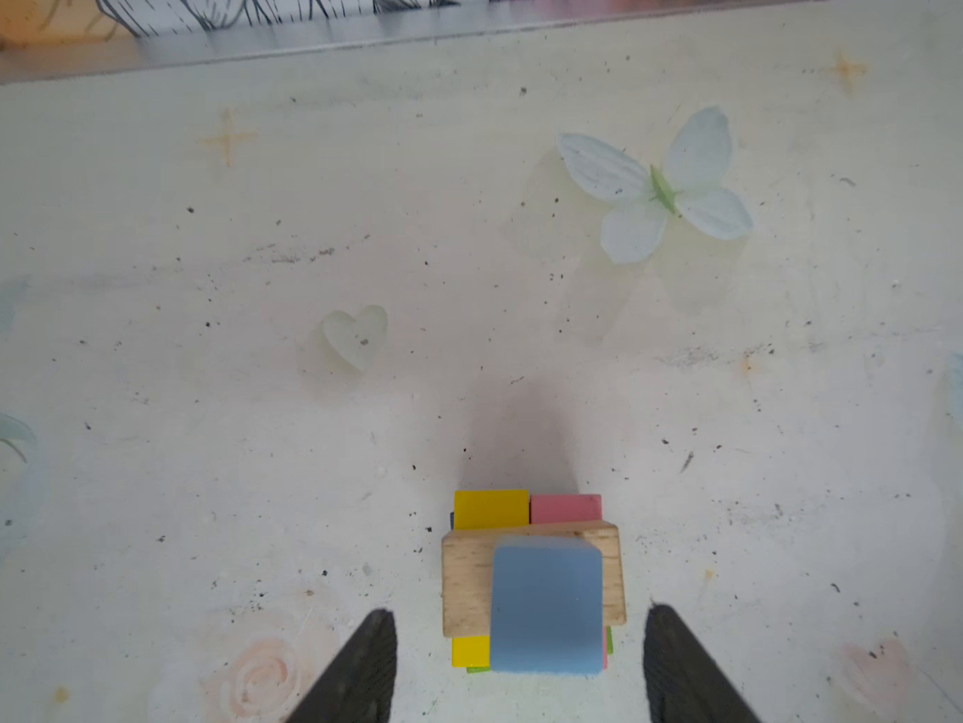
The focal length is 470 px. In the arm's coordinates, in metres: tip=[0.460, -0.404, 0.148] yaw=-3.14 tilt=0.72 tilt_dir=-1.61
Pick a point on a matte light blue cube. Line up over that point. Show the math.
Matte light blue cube: pixel (547, 616)
Going straight down, the gripper lands at: (516, 612)
Offset right in the image ~ 0.008 m
Offset up in the image ~ -0.001 m
Image right, in the arm's axes = (cos(yaw), sin(yaw)) = (cos(-3.14), sin(-3.14)) = (-1.000, -0.002)
Image up, in the arm's axes = (-sin(yaw), cos(yaw)) = (0.002, -1.000)
Move = offset right * image right + offset up * image up = 0.008 * (-1.000, -0.002) + (-0.001) * (0.002, -1.000) = (-0.008, 0.001) m
New position = tip + move = (0.460, -0.404) + (-0.008, 0.001) = (0.452, -0.403) m
Distance to move = sqrt((-0.008)**2 + 0.001**2) = 0.008 m
Lined up to begin with (within 0.02 m)? 0.008 < 0.02, so yes
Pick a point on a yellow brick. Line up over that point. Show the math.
Yellow brick: pixel (486, 509)
Going straight down, the gripper lands at: (516, 612)
Offset right in the image ~ -0.010 m
Offset up in the image ~ 0.023 m
Image right, in the arm's axes = (cos(yaw), sin(yaw)) = (cos(-3.14), sin(-3.14)) = (-1.000, -0.002)
Image up, in the arm's axes = (-sin(yaw), cos(yaw)) = (0.002, -1.000)
Move = offset right * image right + offset up * image up = -0.010 * (-1.000, -0.002) + 0.023 * (0.002, -1.000) = (0.010, -0.023) m
New position = tip + move = (0.460, -0.404) + (0.010, -0.023) = (0.470, -0.427) m
Distance to move = sqrt(0.010**2 + (-0.023)**2) = 0.025 m
Lined up to begin with (within 0.02 m)? 0.025 >= 0.02, so no
